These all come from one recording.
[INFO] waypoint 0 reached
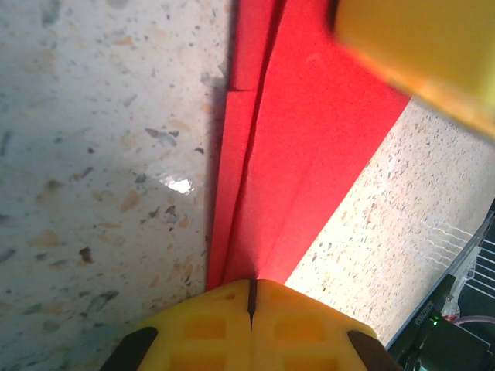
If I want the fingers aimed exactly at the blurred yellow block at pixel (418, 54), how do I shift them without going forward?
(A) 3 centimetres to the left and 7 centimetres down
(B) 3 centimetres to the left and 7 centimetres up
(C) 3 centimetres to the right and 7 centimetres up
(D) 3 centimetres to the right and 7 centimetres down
(C) 3 centimetres to the right and 7 centimetres up
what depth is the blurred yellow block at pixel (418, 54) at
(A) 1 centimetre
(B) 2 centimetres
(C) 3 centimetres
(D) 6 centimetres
(D) 6 centimetres
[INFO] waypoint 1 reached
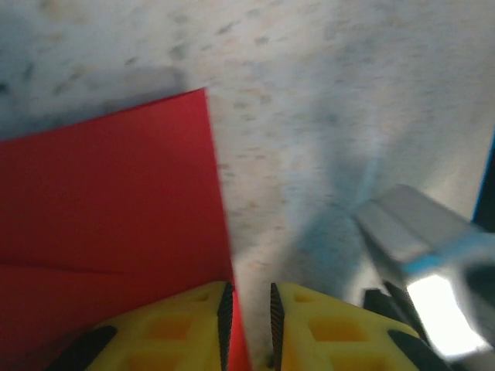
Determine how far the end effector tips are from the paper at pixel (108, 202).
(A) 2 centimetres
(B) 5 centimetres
(B) 5 centimetres
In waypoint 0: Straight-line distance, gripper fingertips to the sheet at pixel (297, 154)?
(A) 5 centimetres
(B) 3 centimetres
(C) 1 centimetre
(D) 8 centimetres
(A) 5 centimetres
